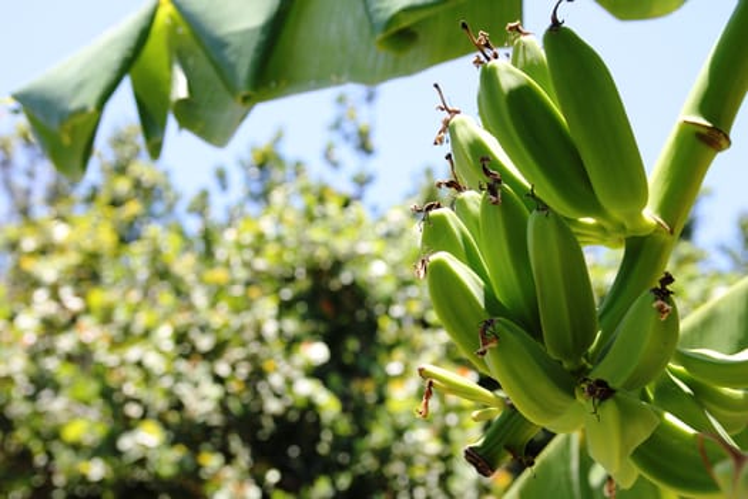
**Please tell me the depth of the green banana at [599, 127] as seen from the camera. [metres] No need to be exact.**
It's about 0.75 metres away.

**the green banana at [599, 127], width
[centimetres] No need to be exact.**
It's about 3 centimetres across.

